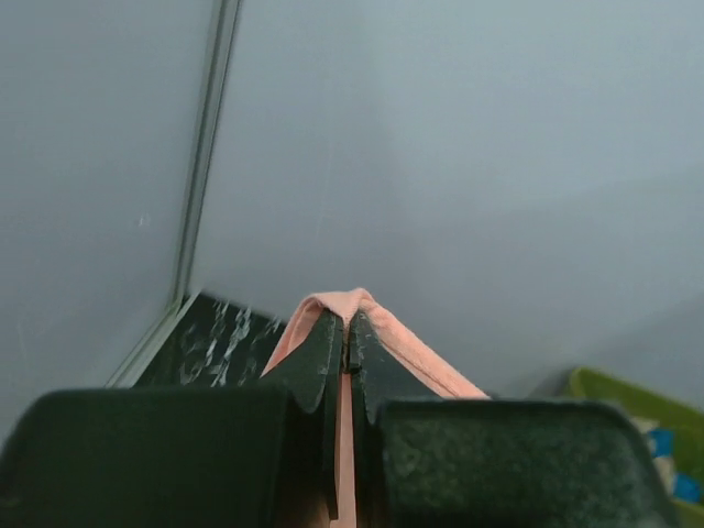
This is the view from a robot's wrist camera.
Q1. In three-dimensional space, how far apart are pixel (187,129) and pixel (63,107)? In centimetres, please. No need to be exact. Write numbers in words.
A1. Twenty-nine centimetres

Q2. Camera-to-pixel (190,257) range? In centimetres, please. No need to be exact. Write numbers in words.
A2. Eighty-seven centimetres

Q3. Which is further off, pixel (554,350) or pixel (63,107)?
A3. Pixel (554,350)

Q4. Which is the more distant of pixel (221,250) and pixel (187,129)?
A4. Pixel (221,250)

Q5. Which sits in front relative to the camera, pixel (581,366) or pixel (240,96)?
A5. Pixel (240,96)

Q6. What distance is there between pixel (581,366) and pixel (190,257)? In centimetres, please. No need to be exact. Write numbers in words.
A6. Eighty-five centimetres

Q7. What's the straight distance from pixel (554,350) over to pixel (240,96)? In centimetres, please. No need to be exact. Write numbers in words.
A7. Seventy-nine centimetres

